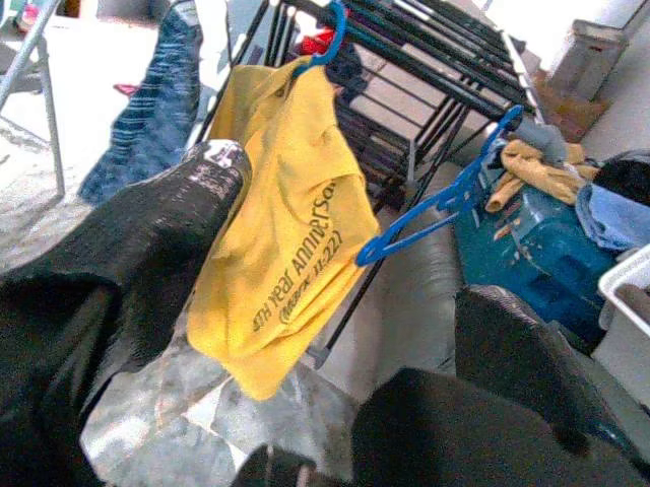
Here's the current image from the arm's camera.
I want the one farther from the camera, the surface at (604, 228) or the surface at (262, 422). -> The surface at (262, 422) is deeper.
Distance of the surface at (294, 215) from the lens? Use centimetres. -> It's roughly 39.1 centimetres from the lens.
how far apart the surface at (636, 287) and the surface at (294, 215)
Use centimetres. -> They're about 64.6 centimetres apart.
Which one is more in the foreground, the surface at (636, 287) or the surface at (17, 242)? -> The surface at (636, 287) is closer to the camera.
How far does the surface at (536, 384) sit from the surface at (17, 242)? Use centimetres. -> approx 148.1 centimetres
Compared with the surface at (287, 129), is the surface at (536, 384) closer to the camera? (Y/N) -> Y
